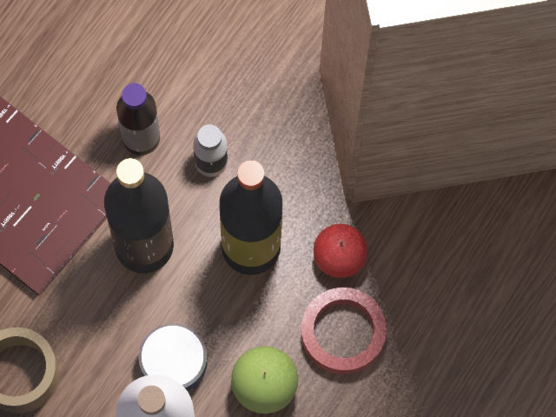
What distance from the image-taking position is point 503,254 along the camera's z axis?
2504mm

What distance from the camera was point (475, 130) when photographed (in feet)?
7.645

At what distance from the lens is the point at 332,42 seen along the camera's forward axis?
235.8 cm

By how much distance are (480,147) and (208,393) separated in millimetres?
459

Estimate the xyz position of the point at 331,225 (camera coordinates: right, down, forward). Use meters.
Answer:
(0.068, 0.021, 2.467)

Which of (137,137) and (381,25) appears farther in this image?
(137,137)

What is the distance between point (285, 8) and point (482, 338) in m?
0.516

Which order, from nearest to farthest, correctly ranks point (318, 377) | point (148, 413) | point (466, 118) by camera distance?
1. point (148, 413)
2. point (466, 118)
3. point (318, 377)

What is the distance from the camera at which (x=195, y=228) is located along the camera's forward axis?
2.510m

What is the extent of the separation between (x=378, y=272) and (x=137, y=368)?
1.084 ft

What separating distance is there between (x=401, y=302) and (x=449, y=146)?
0.232m

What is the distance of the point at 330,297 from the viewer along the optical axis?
246.0 centimetres

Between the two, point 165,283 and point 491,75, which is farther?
point 165,283

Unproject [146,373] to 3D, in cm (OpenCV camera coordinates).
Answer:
(-16.3, 20.4, 241.7)

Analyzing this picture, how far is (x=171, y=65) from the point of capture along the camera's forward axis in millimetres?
2576

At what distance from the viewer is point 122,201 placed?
227.7 centimetres

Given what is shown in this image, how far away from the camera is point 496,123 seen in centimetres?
231.9
